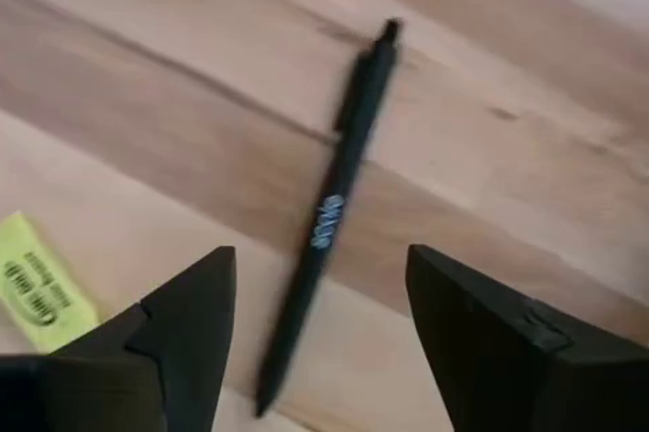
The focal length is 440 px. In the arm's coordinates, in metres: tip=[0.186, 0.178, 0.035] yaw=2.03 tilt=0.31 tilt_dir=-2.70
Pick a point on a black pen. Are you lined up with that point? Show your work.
Black pen: pixel (327, 215)
Spot straight below the gripper: (315, 235)
Gap right in the image: about 0.004 m
Gap up in the image: about 0.007 m
Image right, in the arm's axes = (cos(yaw), sin(yaw)) = (cos(2.03), sin(2.03)) = (-0.443, 0.896)
Image up, in the arm's axes = (-sin(yaw), cos(yaw)) = (-0.896, -0.443)
Move = gap right * image right + gap up * image up = 0.004 * (-0.443, 0.896) + 0.007 * (-0.896, -0.443) = (-0.008, 0.000) m
Target = tip + move = (0.186, 0.178) + (-0.008, 0.000) = (0.178, 0.178) m
Distance to move = sqrt((-0.008)^2 + 0.000^2) = 0.008 m
Lined up (within 0.02 m)? 0.008 < 0.02, so yes
